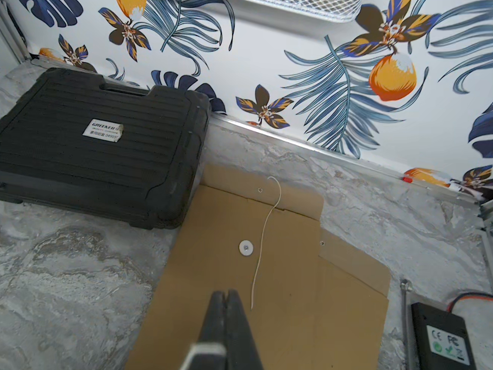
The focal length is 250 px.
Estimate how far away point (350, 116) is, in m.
0.531
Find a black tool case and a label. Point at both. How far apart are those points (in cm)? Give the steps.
Black tool case: pixel (37, 161), depth: about 41.6 cm
Label: pixel (100, 129), depth: about 46.5 cm
Difference across the image: about 9.5 cm
Depth difference = 46.5 - 41.6 = 4.9 cm
Total distance = sqrt(difference across the image^2 + depth difference^2) = sqrt(9.5^2 + 4.9^2) = 10.7 cm
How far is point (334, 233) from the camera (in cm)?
47.4
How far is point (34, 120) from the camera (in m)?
0.464
